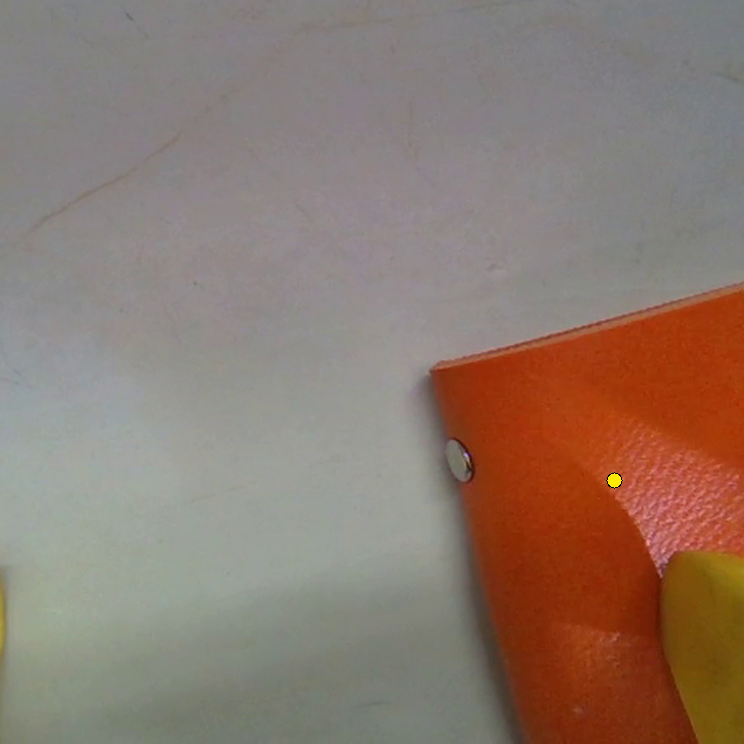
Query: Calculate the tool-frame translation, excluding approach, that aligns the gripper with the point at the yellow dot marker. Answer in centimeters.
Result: The alignment correction needed for the point at the yellow dot marker in the end effector's frame is 3.9 cm right and 1.7 cm up.
